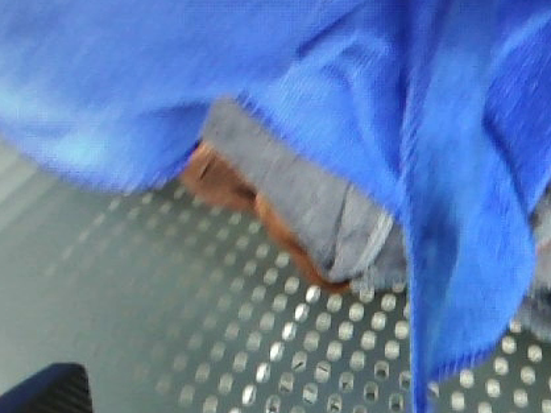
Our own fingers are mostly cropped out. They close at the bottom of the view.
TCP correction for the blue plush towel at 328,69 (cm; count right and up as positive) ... -0.5, 4.8
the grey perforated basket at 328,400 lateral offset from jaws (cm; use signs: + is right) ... -0.7
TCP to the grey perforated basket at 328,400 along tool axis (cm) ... 11.2
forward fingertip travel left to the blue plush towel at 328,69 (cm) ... 11.8
